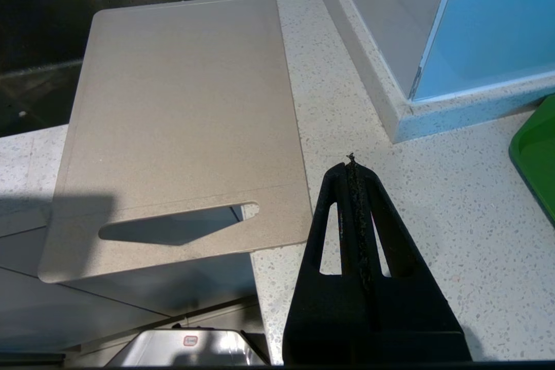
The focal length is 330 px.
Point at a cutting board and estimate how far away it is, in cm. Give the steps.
Position in the image: (183, 145)
Opposite edges: (64, 149), (294, 111)
Size in pixels = sqrt((294 - 64)**2 + (149 - 111)**2) = 233 px
Actual size ~ 24.4 cm
Distance from the camera = focal length * actual size / size in pixels = 330 * 24.4 / 233 = 34.6 cm
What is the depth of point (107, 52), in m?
0.421
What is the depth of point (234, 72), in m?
0.398
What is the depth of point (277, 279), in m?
0.285
